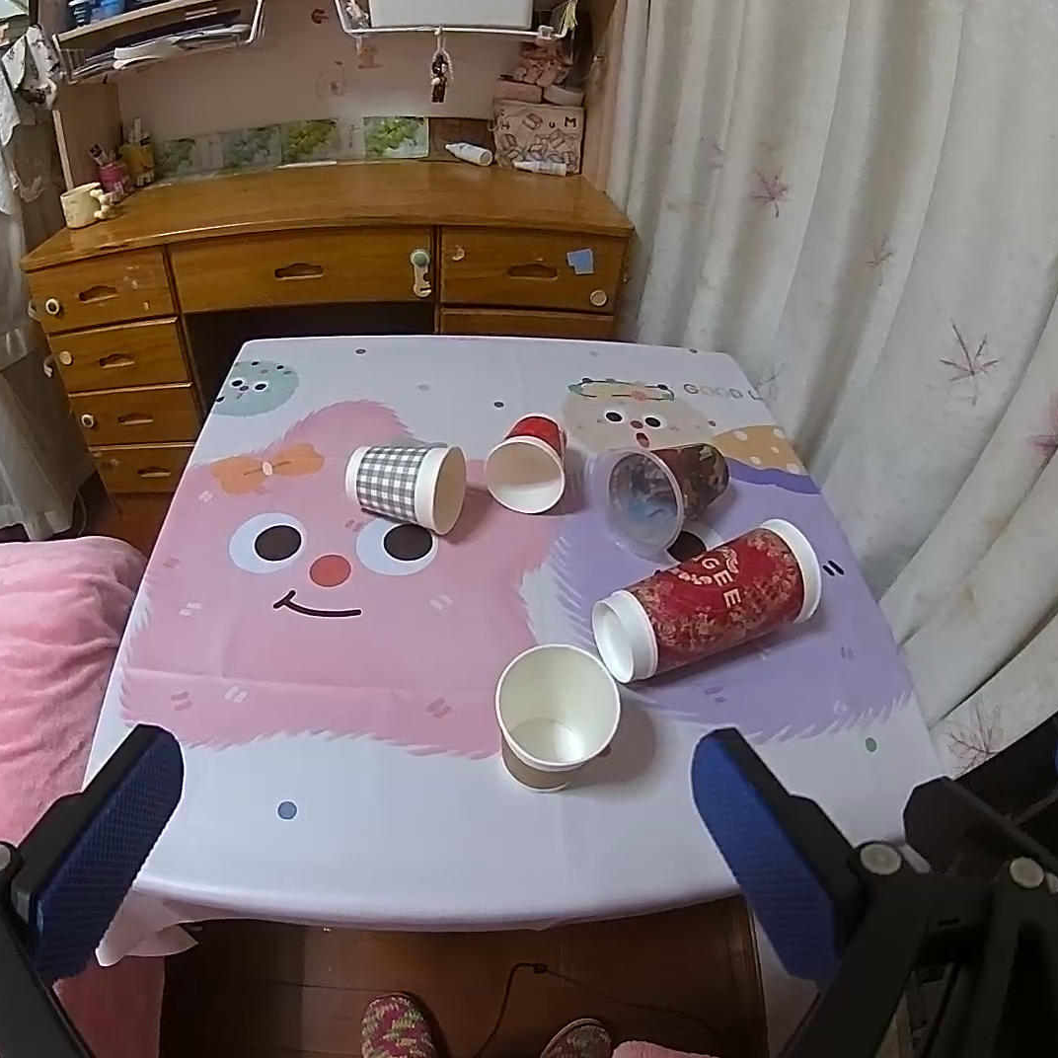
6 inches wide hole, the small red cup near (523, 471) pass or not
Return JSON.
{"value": true}
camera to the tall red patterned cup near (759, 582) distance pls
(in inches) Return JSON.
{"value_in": 17.1}
